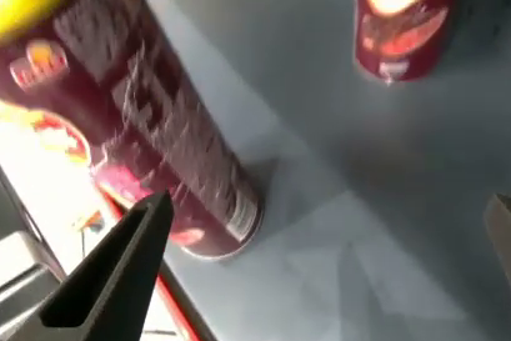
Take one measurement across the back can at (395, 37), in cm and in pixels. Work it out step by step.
Actual size ≈ 6.3 cm
Edges: (355, 37), (445, 37)
Apparent size = 445 - 355 = 90 px
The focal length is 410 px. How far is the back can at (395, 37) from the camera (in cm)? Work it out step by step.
Depth = focal length × actual size / apparent size = 410 × 6.3 / 90 = 28.7 cm
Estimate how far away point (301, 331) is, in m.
0.268
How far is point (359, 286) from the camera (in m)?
0.272
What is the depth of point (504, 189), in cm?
27.8
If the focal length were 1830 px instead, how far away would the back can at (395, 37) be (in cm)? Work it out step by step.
Depth = focal length × actual size / apparent size = 1830 × 6.3 / 90 = 128.1 cm
